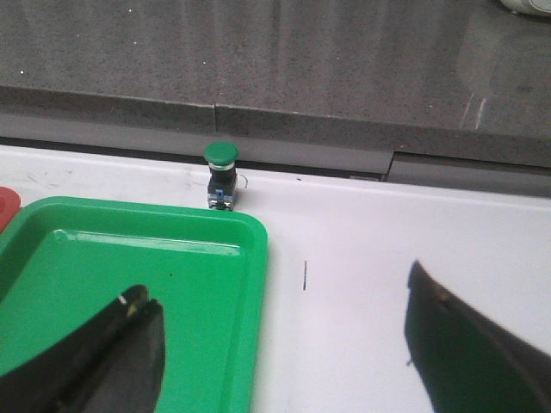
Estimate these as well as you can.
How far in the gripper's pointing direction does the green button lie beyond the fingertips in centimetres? approximately 35.7 cm
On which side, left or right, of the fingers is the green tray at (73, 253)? left
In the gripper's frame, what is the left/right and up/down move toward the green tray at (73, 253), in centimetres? left by 21.2 cm / down by 14.0 cm
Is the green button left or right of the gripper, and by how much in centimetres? left by 6.3 cm
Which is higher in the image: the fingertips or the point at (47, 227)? the point at (47, 227)
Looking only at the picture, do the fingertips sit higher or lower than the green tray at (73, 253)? lower
